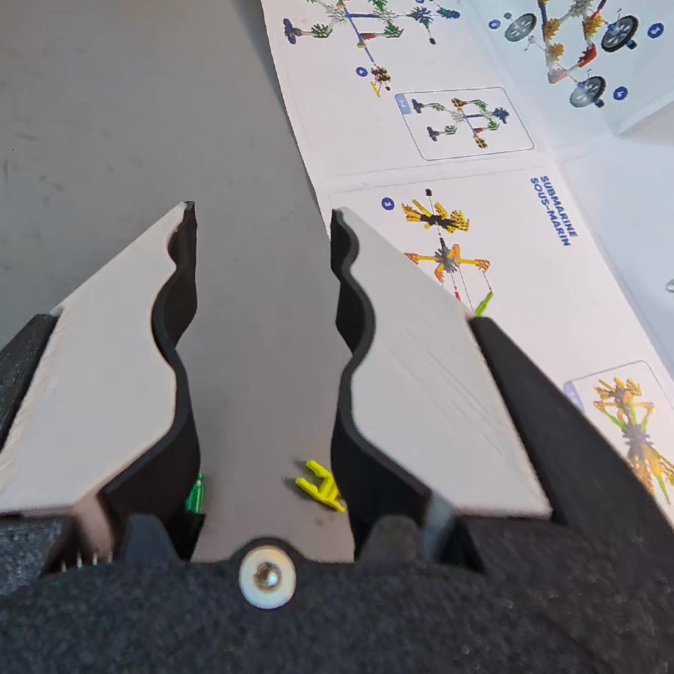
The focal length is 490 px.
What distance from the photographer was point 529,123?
0.28 m

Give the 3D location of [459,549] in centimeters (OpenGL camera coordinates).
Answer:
(1.4, -2.5, -6.9)

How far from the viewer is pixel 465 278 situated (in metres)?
0.24

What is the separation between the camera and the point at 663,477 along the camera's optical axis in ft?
0.80

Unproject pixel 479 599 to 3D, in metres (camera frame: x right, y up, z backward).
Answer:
(0.014, -0.026, -0.058)

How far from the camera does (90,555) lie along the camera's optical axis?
6.7cm

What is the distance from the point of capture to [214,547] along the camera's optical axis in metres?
0.17

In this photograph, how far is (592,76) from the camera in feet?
0.89

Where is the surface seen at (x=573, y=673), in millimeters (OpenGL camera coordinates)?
(21, -30, -54)

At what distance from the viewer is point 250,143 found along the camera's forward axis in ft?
0.72

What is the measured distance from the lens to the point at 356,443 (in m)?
0.07

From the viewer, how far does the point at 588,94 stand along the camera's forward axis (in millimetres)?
274
